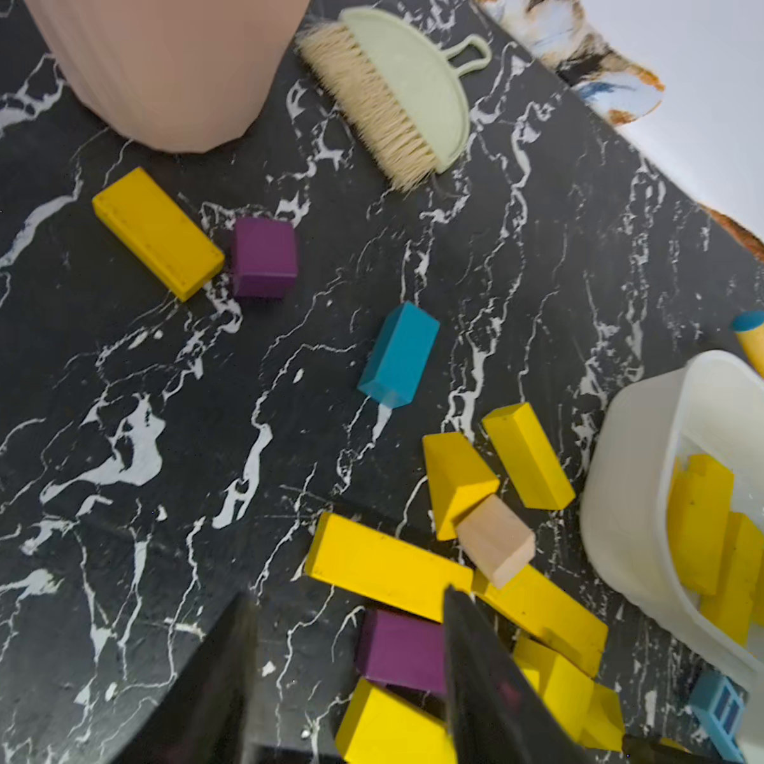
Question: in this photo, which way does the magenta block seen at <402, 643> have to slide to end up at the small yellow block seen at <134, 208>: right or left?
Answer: Left

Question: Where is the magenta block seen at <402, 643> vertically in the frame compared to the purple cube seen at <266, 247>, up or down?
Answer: Down

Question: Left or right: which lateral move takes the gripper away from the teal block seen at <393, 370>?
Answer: Left

